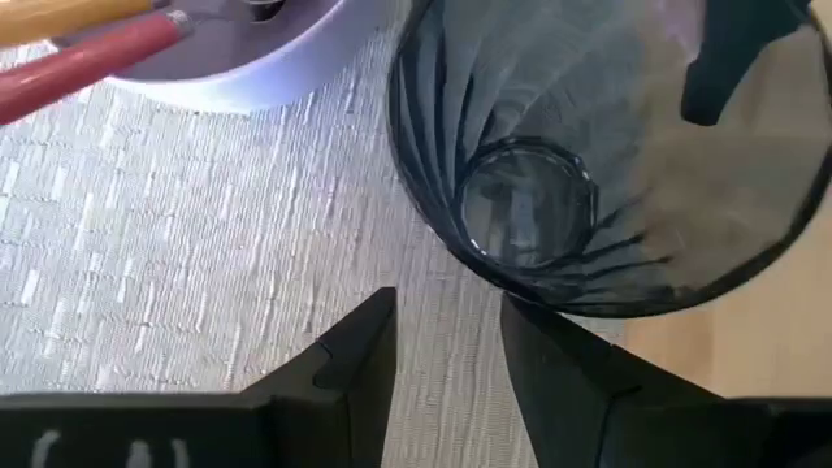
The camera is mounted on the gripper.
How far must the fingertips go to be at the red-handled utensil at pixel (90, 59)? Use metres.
0.132
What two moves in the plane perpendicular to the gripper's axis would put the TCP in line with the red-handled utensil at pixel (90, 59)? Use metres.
0.109 to the left and 0.063 up
